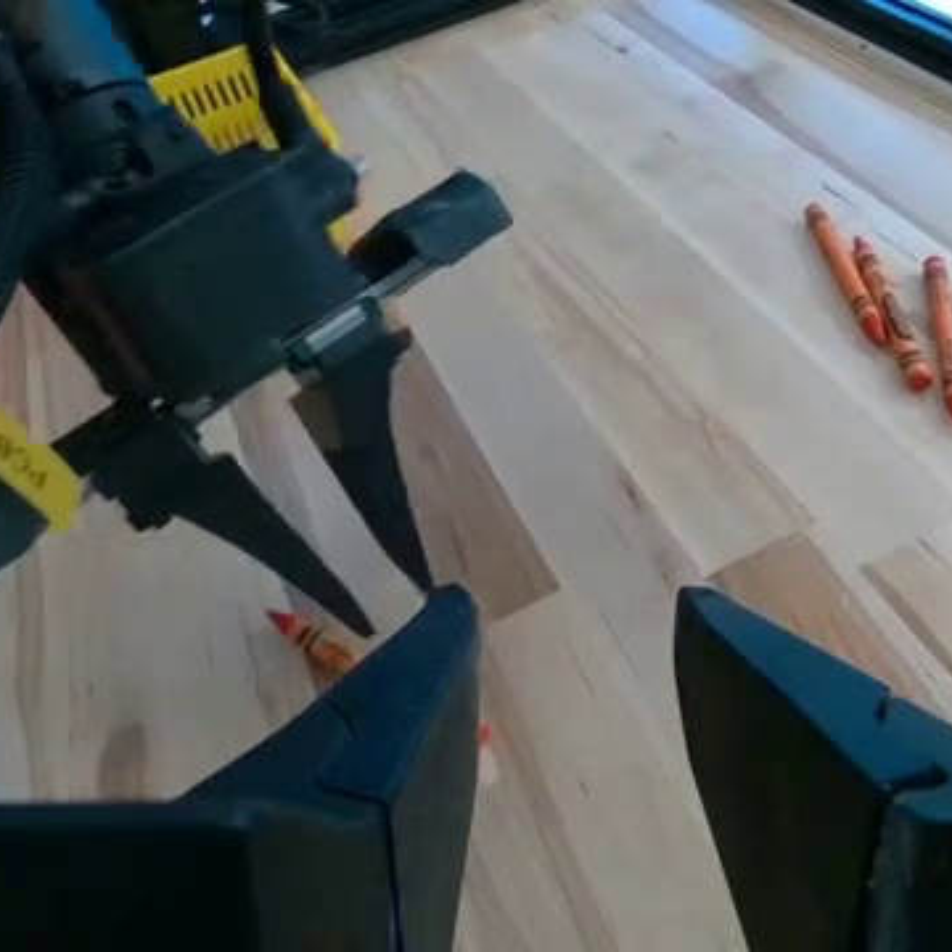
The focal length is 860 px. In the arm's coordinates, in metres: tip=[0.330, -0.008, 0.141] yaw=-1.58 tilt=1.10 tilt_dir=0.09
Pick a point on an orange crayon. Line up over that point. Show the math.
Orange crayon: pixel (823, 234)
Where the gripper would land: (658, 937)
Gap right in the picture ≈ 0.103 m
Gap up in the picture ≈ 0.276 m
Picture right, in the arm's axes = (cos(yaw), sin(yaw)) = (cos(-1.58), sin(-1.58)) = (-0.009, -1.000)
Picture up, in the arm's axes = (-sin(yaw), cos(yaw)) = (1.000, -0.009)
Move = gap right × picture right + gap up × picture up = 0.103 × (-0.009, -1.000) + 0.276 × (1.000, -0.009) = (0.275, -0.105) m
Goal = tip + move = (0.330, -0.008) + (0.275, -0.105) = (0.605, -0.113) m
Distance to move = √(0.275² + (-0.105)²) = 0.294 m
Lined up to begin with (within 0.02 m)? 0.294 ≥ 0.02, so no
